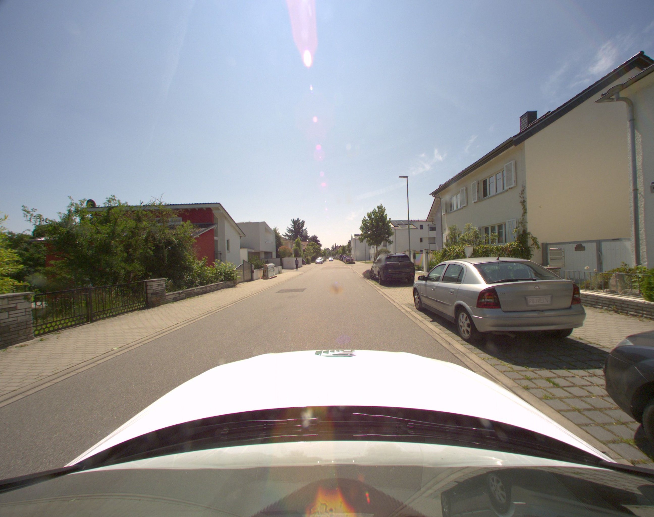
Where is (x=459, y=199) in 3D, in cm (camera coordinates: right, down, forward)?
(960, -431, 1842)

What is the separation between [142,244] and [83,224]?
1.94 m

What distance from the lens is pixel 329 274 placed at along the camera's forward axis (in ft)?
78.0

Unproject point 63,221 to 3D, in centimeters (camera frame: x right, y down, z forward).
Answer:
(-986, -128, 901)

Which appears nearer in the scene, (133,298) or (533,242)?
(133,298)

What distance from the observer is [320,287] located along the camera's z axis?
13.1 meters

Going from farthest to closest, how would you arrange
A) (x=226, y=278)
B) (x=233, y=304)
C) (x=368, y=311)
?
1. (x=226, y=278)
2. (x=233, y=304)
3. (x=368, y=311)

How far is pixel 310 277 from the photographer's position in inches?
844

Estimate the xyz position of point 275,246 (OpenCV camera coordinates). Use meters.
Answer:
(-10.10, -1.97, 44.42)

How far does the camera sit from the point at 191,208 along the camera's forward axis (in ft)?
68.9

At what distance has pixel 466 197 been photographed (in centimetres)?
1680

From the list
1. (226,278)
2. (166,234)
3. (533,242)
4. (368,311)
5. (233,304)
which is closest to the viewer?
(368,311)

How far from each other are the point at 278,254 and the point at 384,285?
33938 millimetres

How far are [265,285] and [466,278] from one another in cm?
1309

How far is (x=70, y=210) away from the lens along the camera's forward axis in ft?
29.9

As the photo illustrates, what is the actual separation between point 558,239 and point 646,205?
14.9 feet

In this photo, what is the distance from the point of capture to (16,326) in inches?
191

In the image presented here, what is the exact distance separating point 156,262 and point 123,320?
5.03 meters

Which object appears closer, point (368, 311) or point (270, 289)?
point (368, 311)

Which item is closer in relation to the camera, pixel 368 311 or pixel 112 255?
pixel 368 311

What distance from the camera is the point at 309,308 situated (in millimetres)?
7419

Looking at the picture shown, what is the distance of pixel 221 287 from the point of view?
1340 cm

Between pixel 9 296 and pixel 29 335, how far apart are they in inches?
33.6
